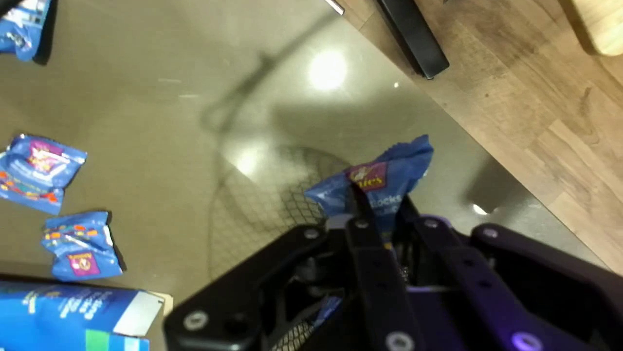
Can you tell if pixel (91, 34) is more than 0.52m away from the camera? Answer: No.
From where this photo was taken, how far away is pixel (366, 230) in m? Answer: The camera is 0.122m from pixel (366, 230).
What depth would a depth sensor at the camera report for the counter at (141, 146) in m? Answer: Roughly 0.334m from the viewpoint.
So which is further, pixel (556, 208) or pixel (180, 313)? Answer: Pixel (556, 208) is farther.
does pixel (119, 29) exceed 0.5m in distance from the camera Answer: No.
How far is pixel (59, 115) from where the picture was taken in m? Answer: The depth is 0.330m.
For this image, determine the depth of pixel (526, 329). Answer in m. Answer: About 0.072m.
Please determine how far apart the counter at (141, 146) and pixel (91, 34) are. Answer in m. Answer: The distance is about 0.105m.
